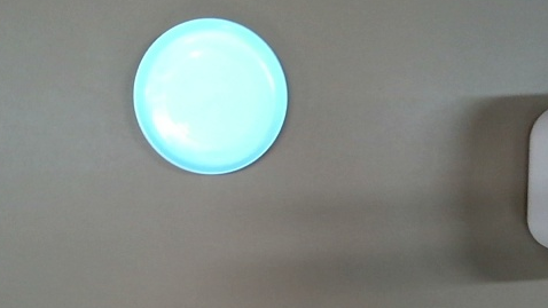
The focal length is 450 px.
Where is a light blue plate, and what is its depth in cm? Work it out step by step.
Location: (210, 94)
Opposite edges: (210, 18), (210, 173)
Size in the image = 173 - 18 = 155 px
True size ≈ 18.5 cm
Depth = focal length * true size / size in the image = 450 * 18.5 / 155 = 53.7 cm
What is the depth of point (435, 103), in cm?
58.2
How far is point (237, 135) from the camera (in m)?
0.558
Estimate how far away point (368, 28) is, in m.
0.563
